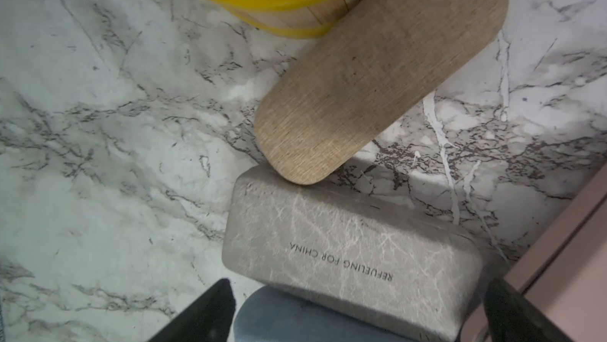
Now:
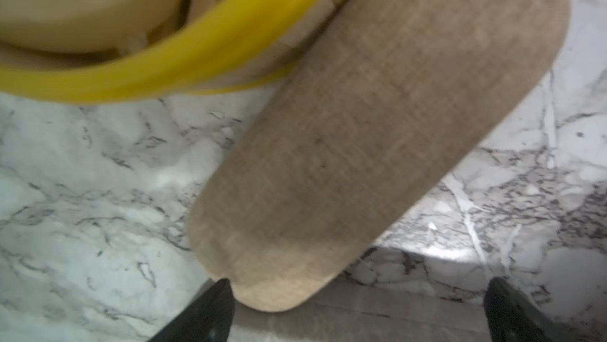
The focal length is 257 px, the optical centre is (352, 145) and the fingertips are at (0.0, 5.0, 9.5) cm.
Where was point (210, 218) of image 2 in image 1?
[275, 105]
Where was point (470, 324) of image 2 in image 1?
[436, 224]
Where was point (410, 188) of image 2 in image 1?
[404, 95]
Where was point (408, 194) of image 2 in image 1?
[403, 99]
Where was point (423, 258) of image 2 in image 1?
[408, 178]
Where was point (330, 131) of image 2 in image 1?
[362, 52]
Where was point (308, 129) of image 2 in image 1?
[349, 50]
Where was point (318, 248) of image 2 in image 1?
[342, 131]
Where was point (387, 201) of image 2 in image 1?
[389, 102]
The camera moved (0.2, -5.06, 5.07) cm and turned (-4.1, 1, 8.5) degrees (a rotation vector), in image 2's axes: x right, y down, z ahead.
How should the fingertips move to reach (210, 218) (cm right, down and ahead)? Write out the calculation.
In image 1: (275, 105)
Lens distortion: small
With the camera's turn undone = (275, 105) rotated by (4.1, -1, -8.5) degrees = (263, 98)
Shift in y = 98 − 218 = -120 px
Pixels from centre = 98 − 145 = -47 px
Depth = (focal length × move down − pixels from centre × move ahead) / shift = (257 × (-5.06) − (-47) × 5.07) / (-120) = (-1300.42 − (-238.29)) / (-120) = -1062.13 / (-120) = 8.9 cm
Right of the camera ≈ -4.9 cm
Down from the camera ≈ 2.3 cm
Offset = (right, down, depth) − fingertips = (-4.9, 2.3, 8.9) − (0.0, 5.0, 9.5) = (-4.9, -2.7, -0.6) cm
If I closed now, would that point be between the fingertips? no
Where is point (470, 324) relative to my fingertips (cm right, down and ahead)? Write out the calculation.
In image 1: (436, 224)
Lens distortion: small
With the camera's turn undone = (436, 224) rotated by (4.1, -1, -8.5) degrees = (439, 191)
Shift in y = 191 − 324 = -133 px
Pixels from centre = 191 − 145 = 46 px
Depth = (focal length × move down − pixels from centre × move ahead) / shift = (257 × (-5.06) − 46 × 5.07) / (-133) = (-1300.42 − 233.22) / (-133) = -1533.64 / (-133) = 11.5 cm
Right of the camera ≈ 5.3 cm
Down from the camera ≈ 7.5 cm
Offset = (right, down, depth) − fingertips = (5.3, 7.5, 11.5) − (0.0, 5.0, 9.5) = (5.3, 2.5, 2.0) cm
If I closed now, would that point be between the fingertips? no
